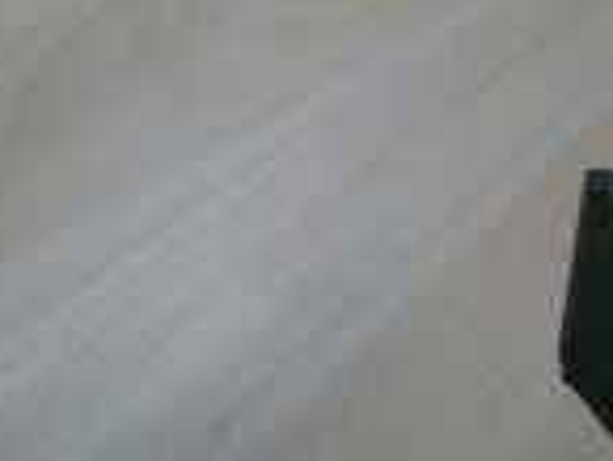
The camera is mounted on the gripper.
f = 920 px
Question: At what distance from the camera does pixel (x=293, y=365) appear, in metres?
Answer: 0.146 m

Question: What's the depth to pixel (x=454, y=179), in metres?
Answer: 0.173 m

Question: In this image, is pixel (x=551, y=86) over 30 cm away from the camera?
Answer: no

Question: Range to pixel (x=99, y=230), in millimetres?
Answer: 150 mm

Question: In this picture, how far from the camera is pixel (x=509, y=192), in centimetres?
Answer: 17.5 cm

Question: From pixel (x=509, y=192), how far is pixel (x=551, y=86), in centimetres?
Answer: 3.0 cm

